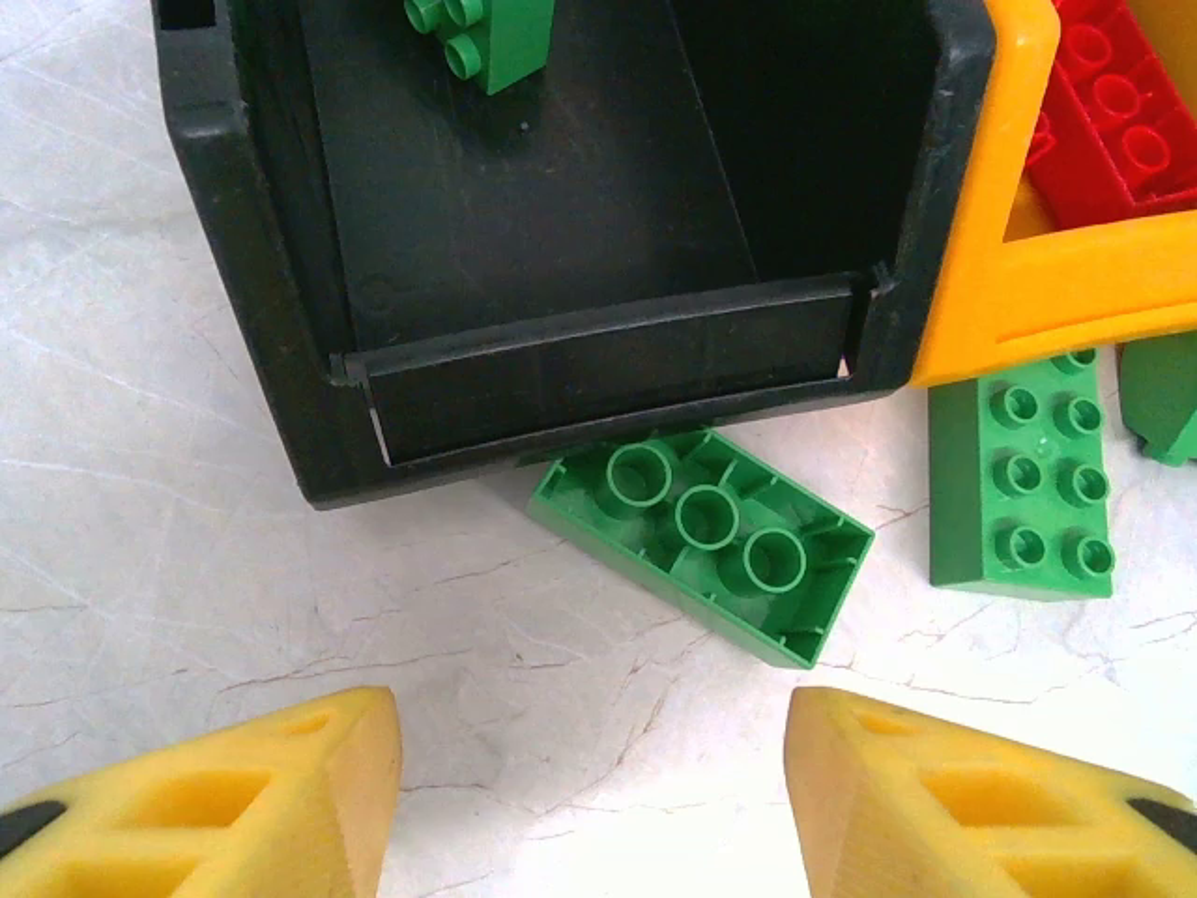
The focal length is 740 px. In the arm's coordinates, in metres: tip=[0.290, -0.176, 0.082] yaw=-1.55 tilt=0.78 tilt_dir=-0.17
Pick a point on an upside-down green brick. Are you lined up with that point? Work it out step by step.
Upside-down green brick: at (707, 539)
Spot straight below the gripper: (537, 711)
Gap right in the image ≈ 0.033 m
Gap up in the image ≈ 0.033 m
Image right, in the arm's axes = (cos(yaw), sin(yaw)) = (cos(-1.55), sin(-1.55)) = (0.021, -1.000)
Image up, in the arm's axes = (-sin(yaw), cos(yaw)) = (1.000, 0.021)
Move = gap right * image right + gap up * image up = 0.033 * (0.021, -1.000) + 0.033 * (1.000, 0.021) = (0.034, -0.032) m
New position = tip + move = (0.290, -0.176) + (0.034, -0.032) = (0.324, -0.208) m
Length of the move = sqrt(0.034^2 + (-0.032)^2) = 0.047 m
Lined up (within 0.02 m)? 0.047 >= 0.02, so no
